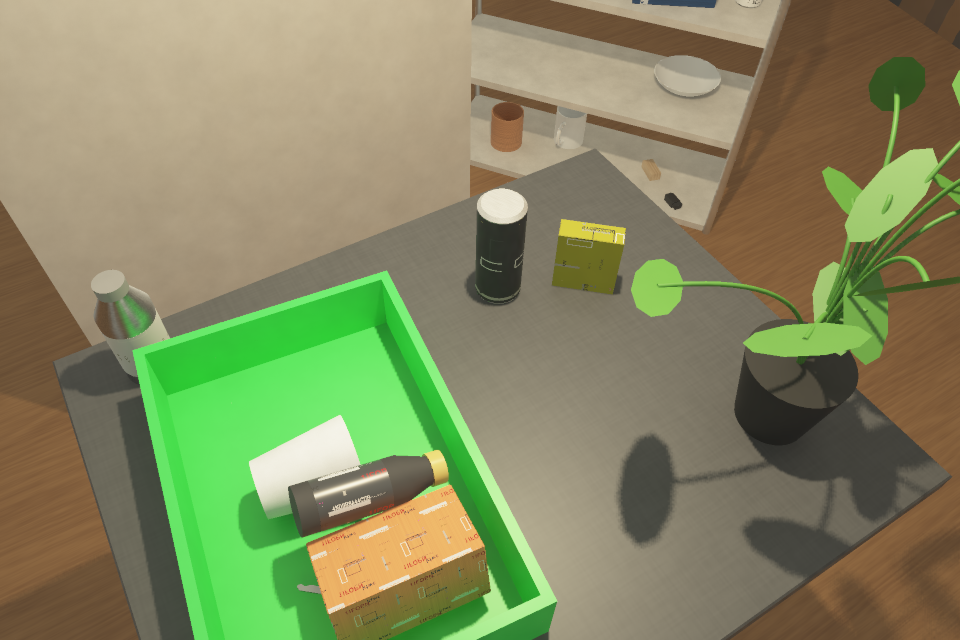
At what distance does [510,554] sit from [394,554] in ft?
0.34

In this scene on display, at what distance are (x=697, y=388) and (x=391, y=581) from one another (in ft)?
1.29

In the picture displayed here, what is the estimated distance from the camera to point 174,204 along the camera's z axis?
3.876 ft

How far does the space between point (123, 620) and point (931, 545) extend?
1.46 metres

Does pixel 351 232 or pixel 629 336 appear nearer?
pixel 629 336

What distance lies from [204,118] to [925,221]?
177.4 cm

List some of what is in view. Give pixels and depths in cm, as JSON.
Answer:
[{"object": "bottle", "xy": [125, 318], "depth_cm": 72.1}]

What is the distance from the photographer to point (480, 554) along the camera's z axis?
607 mm

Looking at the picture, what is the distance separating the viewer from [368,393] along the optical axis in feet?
2.59

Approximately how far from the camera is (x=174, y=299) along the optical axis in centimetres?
131.2

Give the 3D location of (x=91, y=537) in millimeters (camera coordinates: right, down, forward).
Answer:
(-711, 398, 1388)

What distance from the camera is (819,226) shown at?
1942 mm

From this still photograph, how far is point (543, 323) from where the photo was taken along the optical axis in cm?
85.8

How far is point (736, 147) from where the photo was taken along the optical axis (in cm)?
170.4

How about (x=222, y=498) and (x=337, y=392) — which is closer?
(x=222, y=498)

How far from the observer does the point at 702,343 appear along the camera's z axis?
33.22 inches

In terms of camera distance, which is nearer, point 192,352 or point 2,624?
point 192,352

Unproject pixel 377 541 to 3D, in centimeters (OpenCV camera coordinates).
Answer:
(-8.3, 18.0, 61.6)
